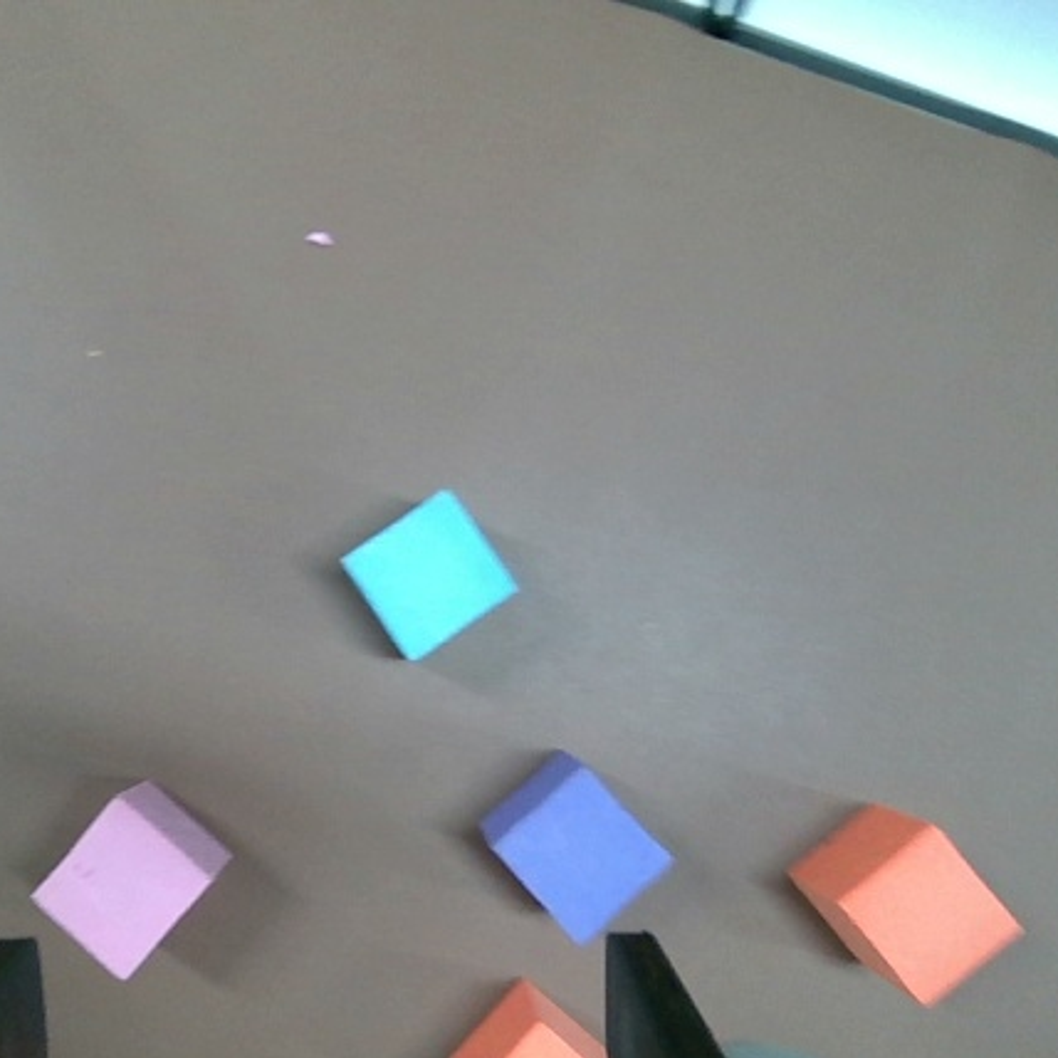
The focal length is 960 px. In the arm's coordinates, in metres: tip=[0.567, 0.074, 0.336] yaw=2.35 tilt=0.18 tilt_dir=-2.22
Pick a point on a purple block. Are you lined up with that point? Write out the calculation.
Purple block: at (144, 859)
Spot straight below the gripper: (379, 749)
Gap right in the picture ≈ -0.109 m
Gap up in the picture ≈ -0.045 m
Picture right, in the arm's axes = (cos(yaw), sin(yaw)) = (cos(2.35), sin(2.35)) = (-0.703, 0.711)
Picture up, in the arm's axes = (-sin(yaw), cos(yaw)) = (-0.711, -0.703)
Move = gap right × picture right + gap up × picture up = -0.109 × (-0.703, 0.711) + (-0.045) × (-0.711, -0.703) = (0.109, -0.046) m
New position = tip + move = (0.567, 0.074) + (0.109, -0.046) = (0.676, 0.028) m
Length of the move = √(0.109² + (-0.046)²) = 0.118 m
Lined up (within 0.02 m)? 0.118 ≥ 0.02, so no
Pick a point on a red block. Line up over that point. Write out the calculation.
Red block: at (891, 883)
Spot straight below the gripper: (379, 749)
Gap right in the picture ≈ 0.237 m
Gap up in the picture ≈ -0.058 m
Picture right, in the arm's axes = (cos(yaw), sin(yaw)) = (cos(2.35), sin(2.35)) = (-0.703, 0.711)
Picture up, in the arm's axes = (-sin(yaw), cos(yaw)) = (-0.711, -0.703)
Move = gap right × picture right + gap up × picture up = 0.237 × (-0.703, 0.711) + (-0.058) × (-0.711, -0.703) = (-0.125, 0.209) m
New position = tip + move = (0.567, 0.074) + (-0.125, 0.209) = (0.442, 0.283) m
Length of the move = √((-0.125)² + 0.209²) = 0.244 m
Lined up already (within 0.02 m)? 0.244 ≥ 0.02, so no
